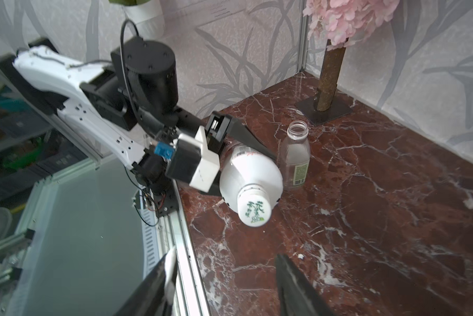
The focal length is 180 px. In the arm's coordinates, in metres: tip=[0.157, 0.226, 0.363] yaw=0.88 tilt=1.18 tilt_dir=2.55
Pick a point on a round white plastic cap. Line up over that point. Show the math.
Round white plastic cap: pixel (255, 210)
Going straight down, the gripper lands at: (264, 305)
Error right in the image ≈ 0.016 m, ignoring height (the point only appears left of the landing spot because of the viewpoint)
Error up in the image ≈ 0.045 m
Image right, in the arm's axes = (cos(yaw), sin(yaw)) = (cos(0.88), sin(0.88)) = (0.637, 0.771)
Image up, in the arm's axes = (-sin(yaw), cos(yaw)) = (-0.771, 0.637)
Move = error right · image right + error up · image up = 0.016 · (0.637, 0.771) + 0.045 · (-0.771, 0.637) = (-0.025, 0.041) m
New position = tip + move = (0.157, 0.226) + (-0.025, 0.041) = (0.132, 0.267) m
Length of the move = √((-0.025)² + 0.041²) = 0.048 m
Lined up already (within 0.02 m)? 0.048 ≥ 0.02, so no
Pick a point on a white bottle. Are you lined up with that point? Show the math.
White bottle: pixel (251, 178)
Going straight down, the gripper lands at: (264, 305)
Error right in the image ≈ 0.016 m, ignoring height (the point only appears left of the landing spot because of the viewpoint)
Error up in the image ≈ 0.083 m
Image right, in the arm's axes = (cos(yaw), sin(yaw)) = (cos(0.88), sin(0.88)) = (0.637, 0.771)
Image up, in the arm's axes = (-sin(yaw), cos(yaw)) = (-0.771, 0.637)
Move = error right · image right + error up · image up = 0.016 · (0.637, 0.771) + 0.083 · (-0.771, 0.637) = (-0.054, 0.065) m
New position = tip + move = (0.157, 0.226) + (-0.054, 0.065) = (0.103, 0.291) m
Length of the move = √((-0.054)² + 0.065²) = 0.085 m
Lined up (within 0.02 m)? 0.085 ≥ 0.02, so no
